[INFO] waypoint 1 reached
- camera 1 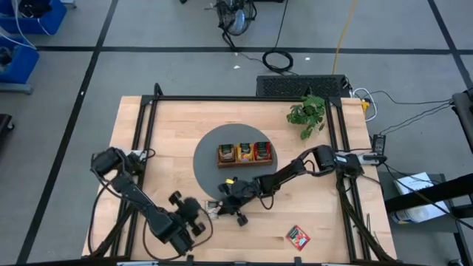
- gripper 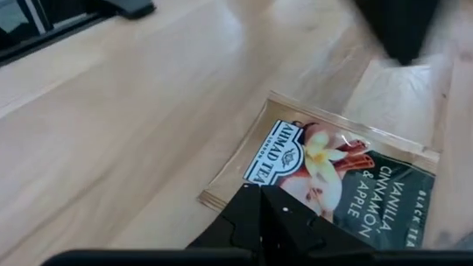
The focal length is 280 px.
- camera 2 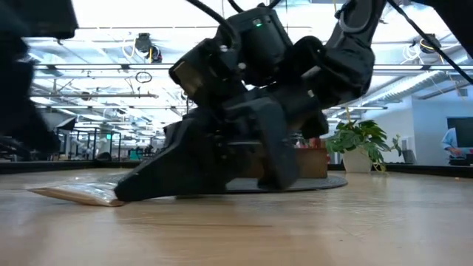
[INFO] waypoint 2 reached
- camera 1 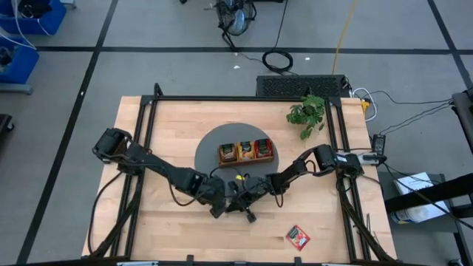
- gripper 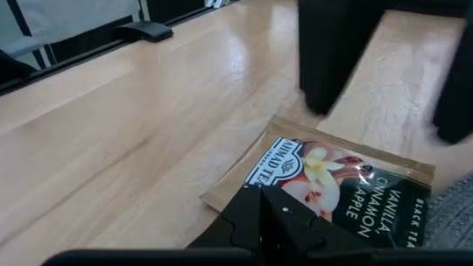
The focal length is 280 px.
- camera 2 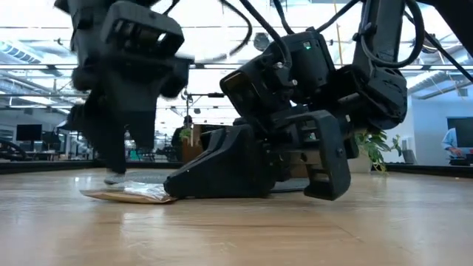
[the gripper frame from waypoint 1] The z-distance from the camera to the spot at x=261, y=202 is 8.9 cm.
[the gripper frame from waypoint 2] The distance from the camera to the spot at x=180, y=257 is 3.6 cm.
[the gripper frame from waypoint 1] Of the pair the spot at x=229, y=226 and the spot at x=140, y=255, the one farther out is the spot at x=229, y=226.
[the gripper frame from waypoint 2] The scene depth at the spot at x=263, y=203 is 9.0 cm.
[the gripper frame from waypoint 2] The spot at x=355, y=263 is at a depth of 4.1 cm.
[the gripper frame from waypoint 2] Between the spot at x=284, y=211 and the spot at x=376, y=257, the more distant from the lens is the spot at x=284, y=211.
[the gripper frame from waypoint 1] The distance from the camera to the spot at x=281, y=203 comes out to 8.5 cm.
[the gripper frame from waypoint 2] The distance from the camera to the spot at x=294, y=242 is 6.5 cm.
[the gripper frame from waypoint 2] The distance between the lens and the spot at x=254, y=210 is 8.0 cm.
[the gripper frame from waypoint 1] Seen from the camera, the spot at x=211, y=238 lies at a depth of 6.3 cm.
